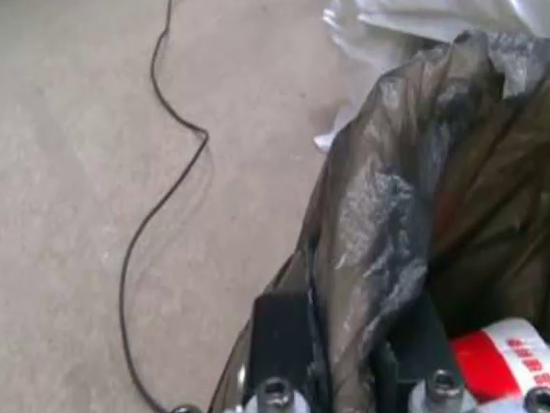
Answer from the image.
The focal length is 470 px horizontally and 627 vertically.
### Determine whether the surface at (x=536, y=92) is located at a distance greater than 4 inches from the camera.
yep

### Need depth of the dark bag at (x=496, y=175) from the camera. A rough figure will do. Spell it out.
seven inches

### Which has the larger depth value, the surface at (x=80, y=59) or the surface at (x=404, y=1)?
the surface at (x=80, y=59)

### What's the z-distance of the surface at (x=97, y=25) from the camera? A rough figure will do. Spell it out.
fifty-two inches

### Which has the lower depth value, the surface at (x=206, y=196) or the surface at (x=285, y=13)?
the surface at (x=206, y=196)

